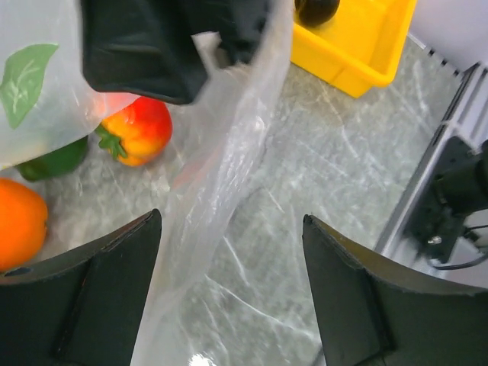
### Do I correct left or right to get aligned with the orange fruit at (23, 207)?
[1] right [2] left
2

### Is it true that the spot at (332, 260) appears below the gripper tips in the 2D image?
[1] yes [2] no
1

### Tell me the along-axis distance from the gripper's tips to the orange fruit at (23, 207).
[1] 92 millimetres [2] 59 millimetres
2

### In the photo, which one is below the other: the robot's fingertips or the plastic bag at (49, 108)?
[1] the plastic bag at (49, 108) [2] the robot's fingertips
2

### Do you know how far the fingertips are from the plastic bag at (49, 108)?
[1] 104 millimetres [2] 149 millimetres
2

